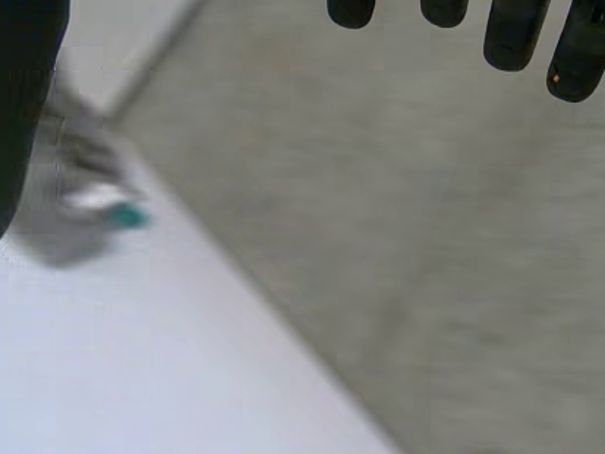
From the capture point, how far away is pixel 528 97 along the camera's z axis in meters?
0.66

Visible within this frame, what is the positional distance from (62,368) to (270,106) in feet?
1.80

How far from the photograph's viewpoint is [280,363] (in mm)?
621

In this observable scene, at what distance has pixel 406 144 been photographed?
72.0 centimetres

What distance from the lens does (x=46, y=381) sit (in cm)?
34.6

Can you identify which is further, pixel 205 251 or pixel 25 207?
pixel 205 251

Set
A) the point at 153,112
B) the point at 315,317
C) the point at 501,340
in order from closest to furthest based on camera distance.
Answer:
the point at 501,340 < the point at 315,317 < the point at 153,112

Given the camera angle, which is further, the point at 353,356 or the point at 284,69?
the point at 284,69

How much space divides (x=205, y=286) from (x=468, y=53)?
16.72 inches

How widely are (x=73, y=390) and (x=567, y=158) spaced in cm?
53.4

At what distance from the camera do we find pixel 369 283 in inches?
27.68

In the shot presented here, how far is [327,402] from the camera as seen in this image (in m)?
0.62

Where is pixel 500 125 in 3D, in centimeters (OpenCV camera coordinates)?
(23.2, -12.0, 66.6)

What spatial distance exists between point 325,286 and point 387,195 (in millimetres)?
138

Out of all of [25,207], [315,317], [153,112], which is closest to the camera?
[25,207]

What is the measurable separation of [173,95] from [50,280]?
557 millimetres

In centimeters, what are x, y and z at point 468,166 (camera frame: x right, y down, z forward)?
(19.6, -7.2, 67.5)

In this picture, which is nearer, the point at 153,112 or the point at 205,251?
the point at 205,251

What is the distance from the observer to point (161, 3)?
0.92 meters

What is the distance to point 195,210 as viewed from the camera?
2.838ft

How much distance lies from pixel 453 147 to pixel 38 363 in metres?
0.51

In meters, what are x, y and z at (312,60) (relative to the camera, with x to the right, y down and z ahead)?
(0.015, -0.236, 0.819)

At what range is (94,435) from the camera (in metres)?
0.34
